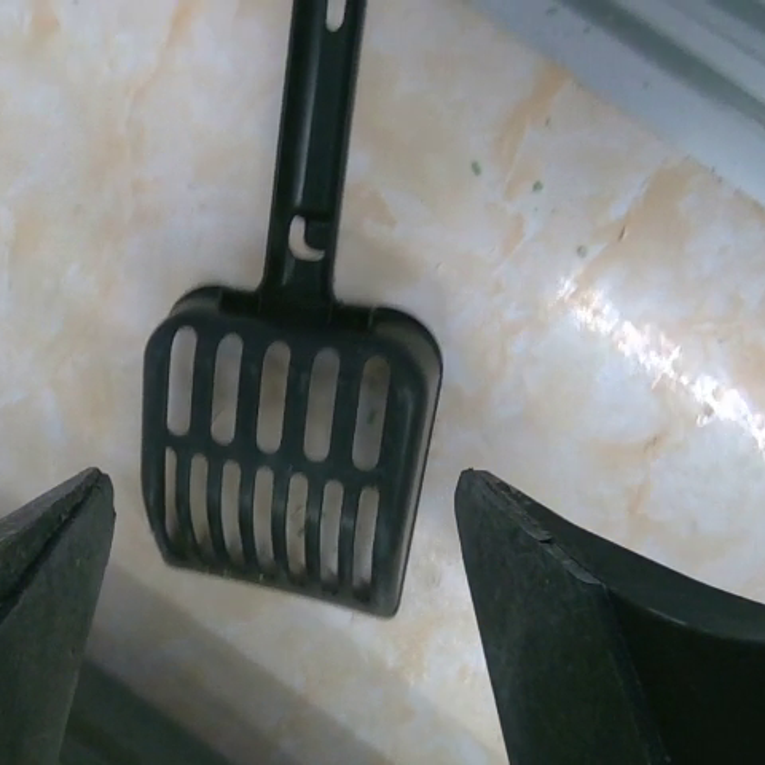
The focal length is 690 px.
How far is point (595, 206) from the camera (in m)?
0.23
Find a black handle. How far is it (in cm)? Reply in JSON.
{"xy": [322, 48], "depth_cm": 20.9}
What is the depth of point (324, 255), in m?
0.22
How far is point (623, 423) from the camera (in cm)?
22.8
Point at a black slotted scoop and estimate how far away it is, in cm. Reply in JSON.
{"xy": [294, 378], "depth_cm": 21.7}
